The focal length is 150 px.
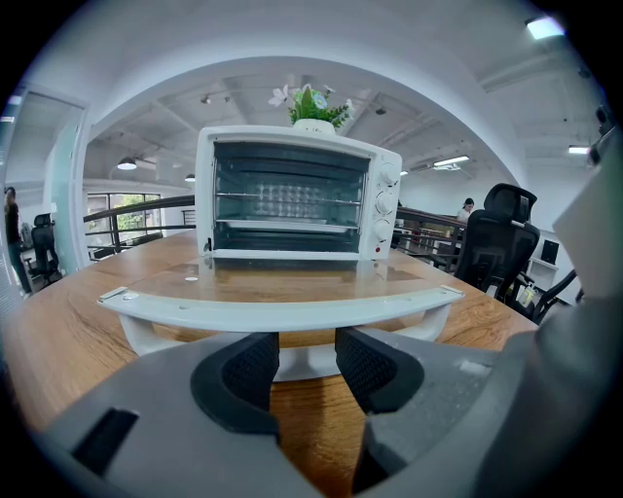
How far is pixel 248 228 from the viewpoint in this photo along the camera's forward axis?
11.64 inches

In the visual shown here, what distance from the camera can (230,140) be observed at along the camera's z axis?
209 millimetres

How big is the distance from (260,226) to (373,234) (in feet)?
0.78

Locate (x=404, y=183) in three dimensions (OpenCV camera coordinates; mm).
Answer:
(3628, -2582, 4867)

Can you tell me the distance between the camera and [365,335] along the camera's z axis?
8.0 centimetres

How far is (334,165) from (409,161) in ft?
18.71

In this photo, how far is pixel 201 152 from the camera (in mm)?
196

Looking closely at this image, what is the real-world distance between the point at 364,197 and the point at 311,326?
28.6cm

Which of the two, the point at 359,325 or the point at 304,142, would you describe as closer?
the point at 359,325

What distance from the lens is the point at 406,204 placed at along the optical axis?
16.221 ft

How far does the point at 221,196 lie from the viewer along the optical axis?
10.37 inches

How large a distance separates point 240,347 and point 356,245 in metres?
0.30

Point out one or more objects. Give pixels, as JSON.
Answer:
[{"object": "glass door", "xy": [291, 281]}]

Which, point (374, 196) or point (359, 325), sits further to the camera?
point (374, 196)

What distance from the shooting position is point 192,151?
329.7 cm

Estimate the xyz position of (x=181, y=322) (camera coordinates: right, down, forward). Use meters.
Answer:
(-0.085, 0.048, 0.072)

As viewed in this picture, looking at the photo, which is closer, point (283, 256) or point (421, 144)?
point (283, 256)

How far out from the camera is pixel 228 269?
0.18m
